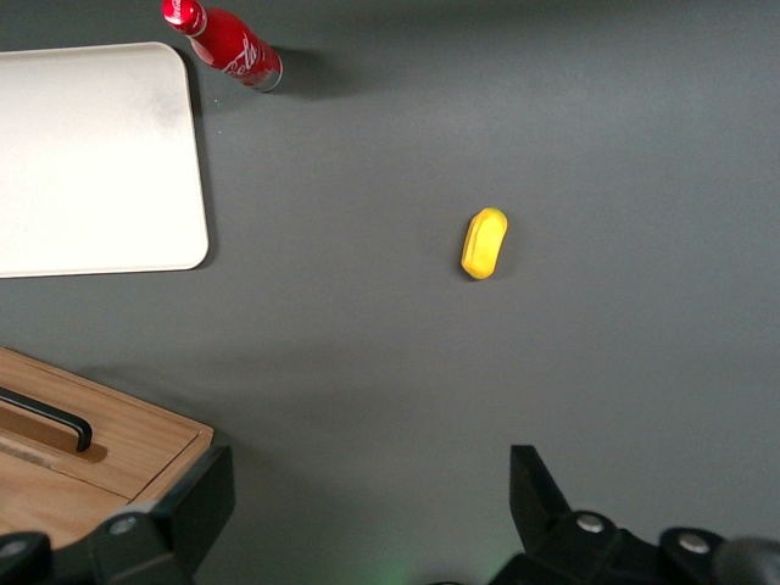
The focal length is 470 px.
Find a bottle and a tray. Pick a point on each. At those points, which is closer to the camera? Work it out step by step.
Bottle: at (224, 44), depth ≈ 41.2 cm
Tray: at (94, 157), depth ≈ 56.4 cm
Compare the depths: 41.2 < 56.4
Closer to the camera: bottle
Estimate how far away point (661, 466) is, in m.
0.62
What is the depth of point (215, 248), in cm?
58.3
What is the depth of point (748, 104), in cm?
52.9
